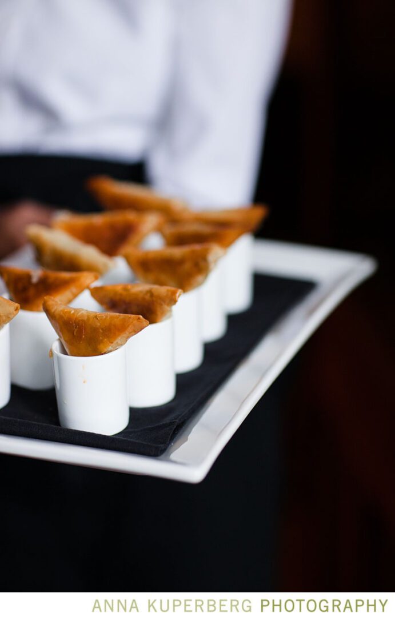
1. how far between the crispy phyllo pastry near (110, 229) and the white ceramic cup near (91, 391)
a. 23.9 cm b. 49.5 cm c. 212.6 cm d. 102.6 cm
a
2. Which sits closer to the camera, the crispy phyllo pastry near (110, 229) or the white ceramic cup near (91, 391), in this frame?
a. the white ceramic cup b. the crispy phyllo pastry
a
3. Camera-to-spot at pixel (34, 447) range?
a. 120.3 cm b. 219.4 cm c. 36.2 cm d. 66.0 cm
d
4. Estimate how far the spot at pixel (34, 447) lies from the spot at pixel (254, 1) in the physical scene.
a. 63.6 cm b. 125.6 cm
a
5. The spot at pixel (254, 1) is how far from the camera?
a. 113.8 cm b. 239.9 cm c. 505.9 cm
a
